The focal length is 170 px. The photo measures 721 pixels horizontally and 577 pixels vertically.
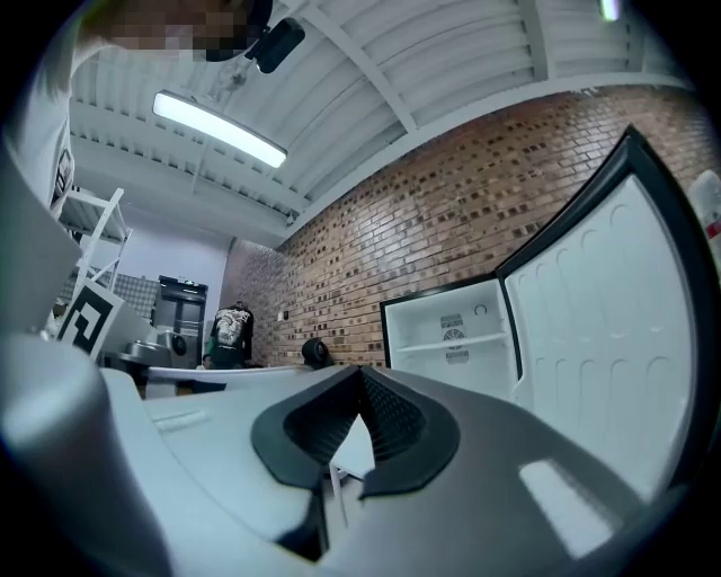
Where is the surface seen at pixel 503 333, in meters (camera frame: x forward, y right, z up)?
(0.407, 0.420, -0.146)

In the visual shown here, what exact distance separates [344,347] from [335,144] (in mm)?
1865

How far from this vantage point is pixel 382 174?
4.166ft

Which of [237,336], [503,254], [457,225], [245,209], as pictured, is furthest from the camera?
[245,209]

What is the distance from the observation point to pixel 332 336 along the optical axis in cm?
124.1

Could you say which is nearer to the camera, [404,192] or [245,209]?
[404,192]

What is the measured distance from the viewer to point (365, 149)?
1.497 metres

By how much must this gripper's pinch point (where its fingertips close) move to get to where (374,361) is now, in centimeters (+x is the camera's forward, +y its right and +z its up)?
(87.4, 8.9, -42.0)

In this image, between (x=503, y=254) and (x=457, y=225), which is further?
(x=457, y=225)

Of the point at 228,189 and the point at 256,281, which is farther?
the point at 256,281

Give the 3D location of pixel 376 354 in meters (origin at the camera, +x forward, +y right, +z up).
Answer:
(0.983, 0.095, -0.429)

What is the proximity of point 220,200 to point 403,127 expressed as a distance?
2206 mm

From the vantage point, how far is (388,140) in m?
1.411

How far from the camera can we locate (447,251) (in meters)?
0.840

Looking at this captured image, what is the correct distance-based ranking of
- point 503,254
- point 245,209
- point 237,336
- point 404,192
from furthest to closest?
point 245,209 → point 237,336 → point 404,192 → point 503,254

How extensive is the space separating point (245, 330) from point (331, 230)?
1415 mm

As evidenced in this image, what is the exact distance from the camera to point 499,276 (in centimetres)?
35.0

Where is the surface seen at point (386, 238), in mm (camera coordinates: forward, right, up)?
(1114, 174, 307)

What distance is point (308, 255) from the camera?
1691 millimetres

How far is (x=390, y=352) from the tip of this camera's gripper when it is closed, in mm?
472

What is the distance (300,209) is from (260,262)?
1307mm

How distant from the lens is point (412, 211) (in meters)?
1.025

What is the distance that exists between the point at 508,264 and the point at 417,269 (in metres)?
0.629

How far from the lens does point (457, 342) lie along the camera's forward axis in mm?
459

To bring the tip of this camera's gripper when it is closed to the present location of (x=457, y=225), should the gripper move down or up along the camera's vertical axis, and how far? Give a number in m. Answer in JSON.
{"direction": "up", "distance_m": 0.369}

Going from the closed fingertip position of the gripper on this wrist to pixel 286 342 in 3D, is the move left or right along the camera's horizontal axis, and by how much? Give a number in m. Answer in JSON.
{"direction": "left", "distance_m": 0.771}

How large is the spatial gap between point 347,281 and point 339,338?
1.402 feet
